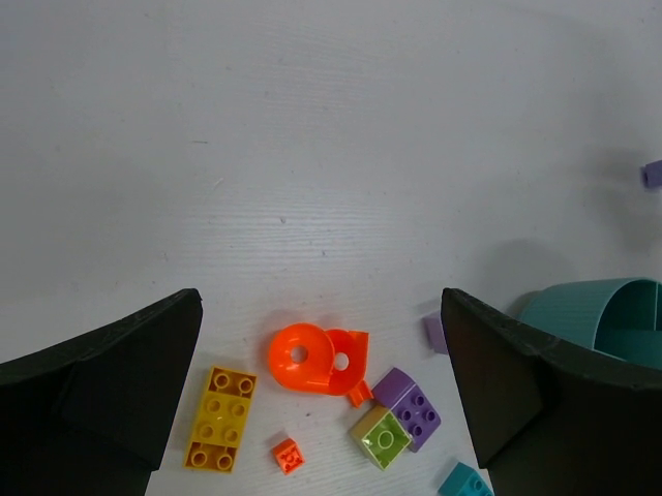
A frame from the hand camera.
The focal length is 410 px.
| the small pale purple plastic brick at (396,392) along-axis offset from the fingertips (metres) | 0.032 |
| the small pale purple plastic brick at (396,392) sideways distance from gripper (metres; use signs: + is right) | 0.055 |
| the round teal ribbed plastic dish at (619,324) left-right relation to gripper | right |
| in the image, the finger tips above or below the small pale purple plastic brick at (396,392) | above |
